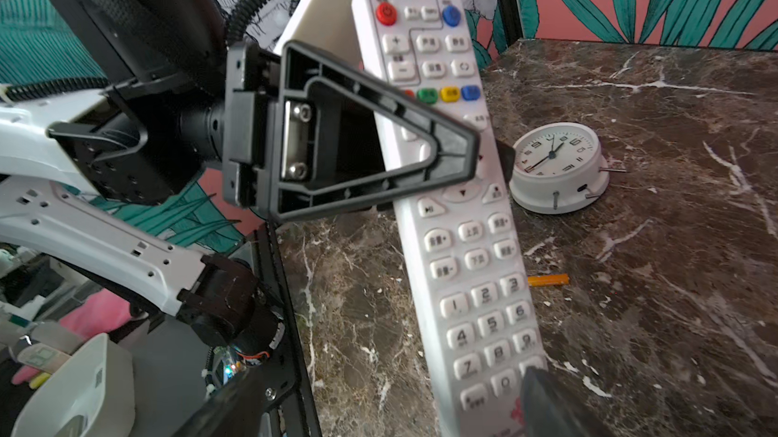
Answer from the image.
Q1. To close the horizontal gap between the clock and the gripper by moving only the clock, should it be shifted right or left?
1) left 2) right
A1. 1

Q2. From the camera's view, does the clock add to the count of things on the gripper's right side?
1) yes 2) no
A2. 1

